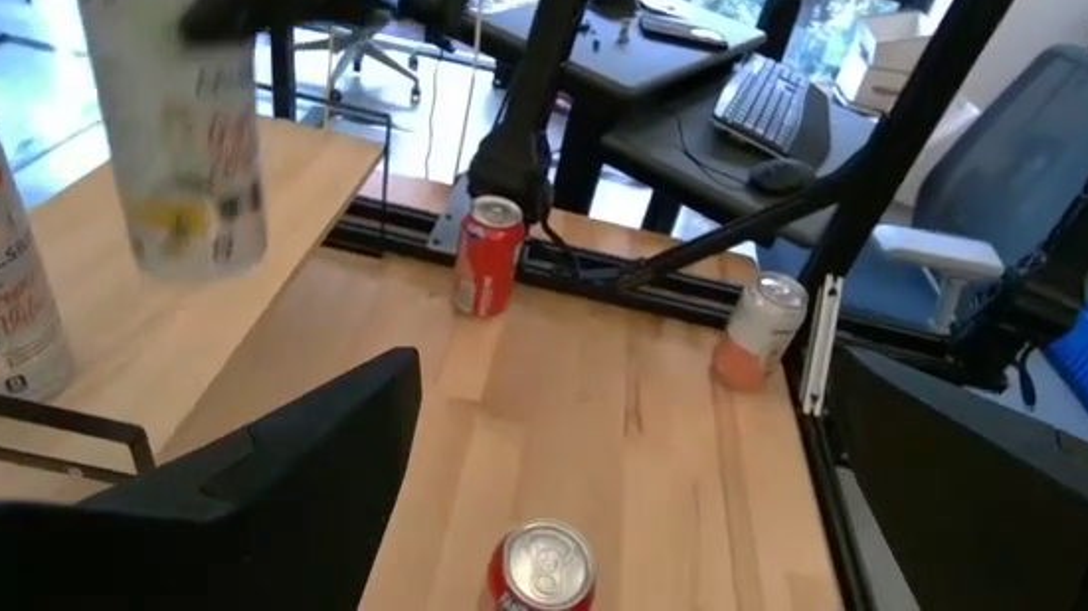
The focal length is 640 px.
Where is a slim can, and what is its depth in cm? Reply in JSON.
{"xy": [541, 572], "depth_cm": 36.2}
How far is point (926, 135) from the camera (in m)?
0.60
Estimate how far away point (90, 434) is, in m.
0.31
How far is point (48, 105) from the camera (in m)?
2.31
